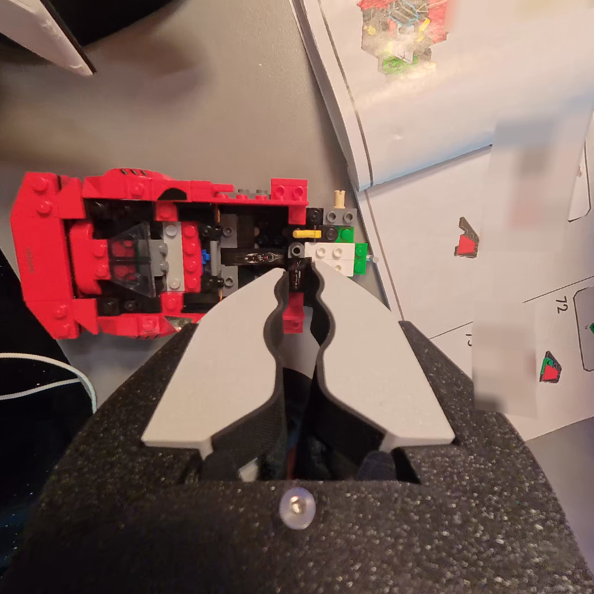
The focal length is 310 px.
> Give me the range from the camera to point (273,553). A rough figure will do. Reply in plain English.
Measured from the camera, point (273,553) is 5 cm away.
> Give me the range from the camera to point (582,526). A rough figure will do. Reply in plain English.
Measured from the camera, point (582,526) is 22 cm away.
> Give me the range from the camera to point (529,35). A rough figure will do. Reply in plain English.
Measured from the camera, point (529,35) is 13 cm away.
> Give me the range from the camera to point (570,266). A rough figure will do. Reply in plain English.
Measured from the camera, point (570,266) is 17 cm away.
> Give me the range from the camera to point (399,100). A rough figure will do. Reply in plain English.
Measured from the camera, point (399,100) is 13 cm away.
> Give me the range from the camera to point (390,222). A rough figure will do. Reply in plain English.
Measured from the camera, point (390,222) is 16 cm away.
